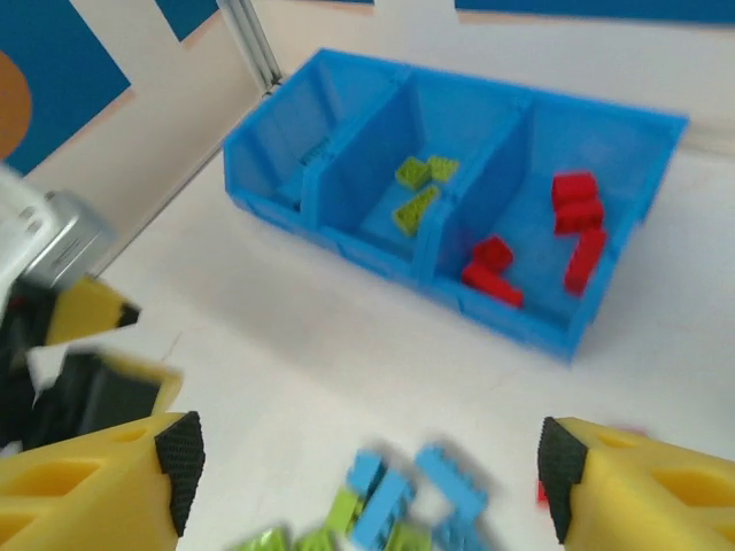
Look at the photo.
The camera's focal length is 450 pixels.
Input: In a horizontally flipped copy of this photo, which side of the blue brick at x=467, y=499 would the red lego at x=590, y=246 be on: left or right?
Output: left
Input: Is the list [the red lego at x=590, y=246, the blue brick at x=467, y=499] already sorted by image x from largest to smallest, with x growing rightward?
Output: yes
Input: If you read the image row by row starting at the top edge, which of the red lego at x=590, y=246 or the blue brick at x=467, y=499 comes up first?
Output: the red lego
